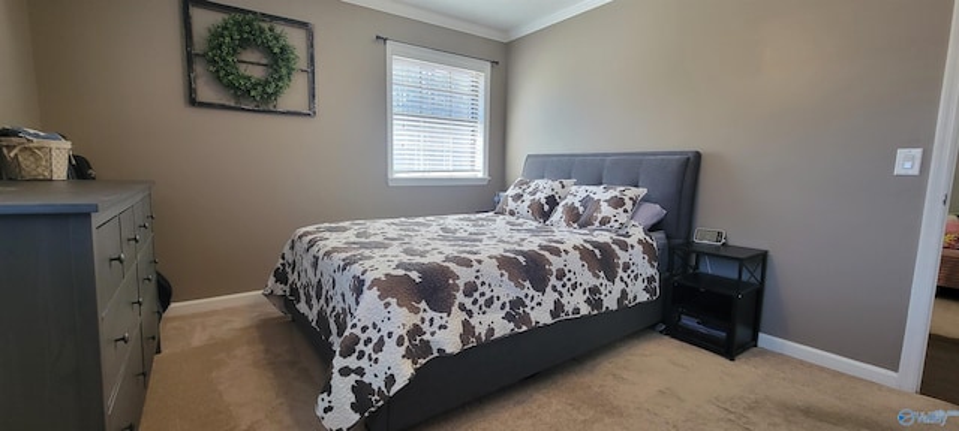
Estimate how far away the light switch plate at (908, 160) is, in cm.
201.8
